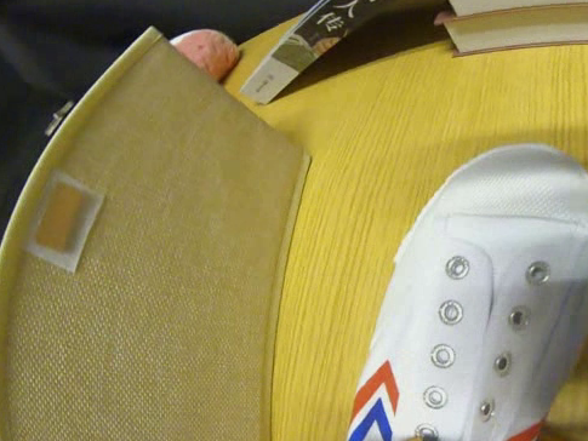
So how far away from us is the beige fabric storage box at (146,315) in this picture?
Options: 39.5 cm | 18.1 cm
18.1 cm

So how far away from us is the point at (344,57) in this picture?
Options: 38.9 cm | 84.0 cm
38.9 cm

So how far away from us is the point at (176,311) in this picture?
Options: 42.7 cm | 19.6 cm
19.6 cm

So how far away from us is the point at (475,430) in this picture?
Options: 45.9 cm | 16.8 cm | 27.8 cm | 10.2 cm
10.2 cm

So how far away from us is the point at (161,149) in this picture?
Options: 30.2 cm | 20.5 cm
20.5 cm

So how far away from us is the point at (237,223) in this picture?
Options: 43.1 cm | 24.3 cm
24.3 cm

